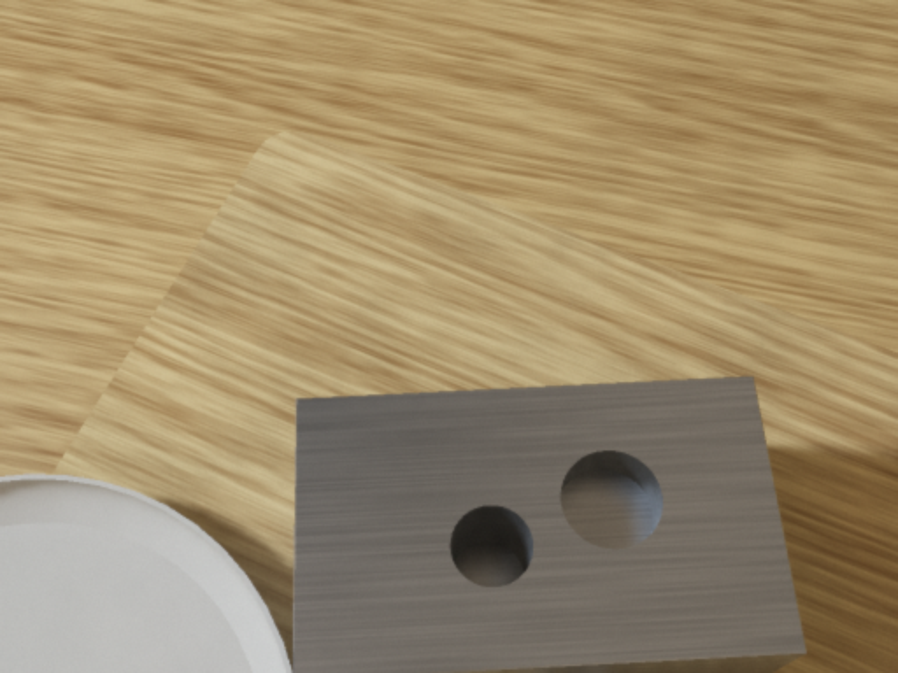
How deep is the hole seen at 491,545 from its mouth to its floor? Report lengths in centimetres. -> 4.6
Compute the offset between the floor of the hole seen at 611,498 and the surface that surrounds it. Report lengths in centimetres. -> 1.9
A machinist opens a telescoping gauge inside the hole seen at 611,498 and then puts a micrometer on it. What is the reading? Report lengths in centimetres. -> 3.3
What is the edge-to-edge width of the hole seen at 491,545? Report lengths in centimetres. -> 2.7
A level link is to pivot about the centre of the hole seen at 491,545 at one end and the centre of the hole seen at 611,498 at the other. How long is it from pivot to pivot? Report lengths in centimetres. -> 4.2
